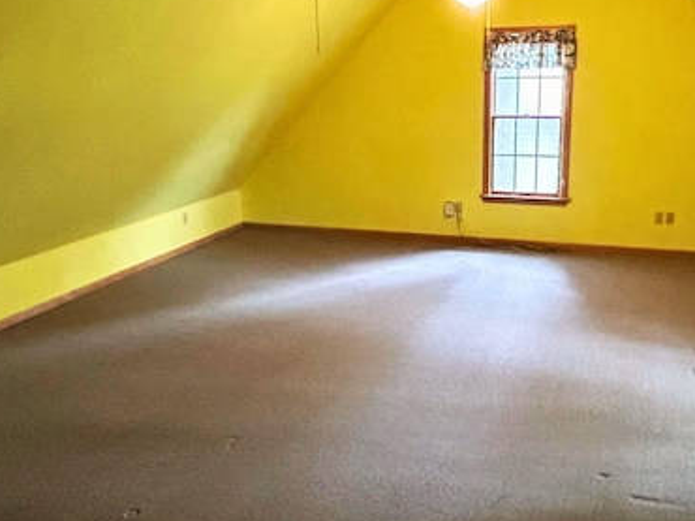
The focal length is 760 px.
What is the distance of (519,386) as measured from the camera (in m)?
4.01

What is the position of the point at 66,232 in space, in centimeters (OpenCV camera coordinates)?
(-198, -20, 551)

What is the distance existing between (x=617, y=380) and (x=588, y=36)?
11.0 ft

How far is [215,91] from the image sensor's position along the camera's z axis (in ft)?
17.7

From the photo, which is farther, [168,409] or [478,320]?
[478,320]

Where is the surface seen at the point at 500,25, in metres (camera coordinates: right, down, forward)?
(1.33, -2.03, 6.46)

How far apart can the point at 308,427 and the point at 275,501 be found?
621 mm

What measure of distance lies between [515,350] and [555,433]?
3.34 feet

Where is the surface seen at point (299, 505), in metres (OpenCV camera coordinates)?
(-0.19, 0.98, 3.05)

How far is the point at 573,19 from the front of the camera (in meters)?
6.20

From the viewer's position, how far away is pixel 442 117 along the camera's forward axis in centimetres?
686

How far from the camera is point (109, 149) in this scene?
4.91 metres

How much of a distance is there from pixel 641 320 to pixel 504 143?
8.01 ft

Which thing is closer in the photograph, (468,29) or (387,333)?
(387,333)

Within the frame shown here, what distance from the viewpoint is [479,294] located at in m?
5.55

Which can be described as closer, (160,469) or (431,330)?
(160,469)

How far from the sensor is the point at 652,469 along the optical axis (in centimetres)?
318

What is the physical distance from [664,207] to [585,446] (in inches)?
142

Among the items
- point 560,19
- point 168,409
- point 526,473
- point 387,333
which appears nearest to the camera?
point 526,473

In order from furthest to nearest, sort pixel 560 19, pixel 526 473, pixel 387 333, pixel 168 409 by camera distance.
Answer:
pixel 560 19
pixel 387 333
pixel 168 409
pixel 526 473

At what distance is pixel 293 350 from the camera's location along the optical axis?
4633mm

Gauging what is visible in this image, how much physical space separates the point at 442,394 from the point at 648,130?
349 centimetres

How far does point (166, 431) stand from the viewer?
3.69 meters
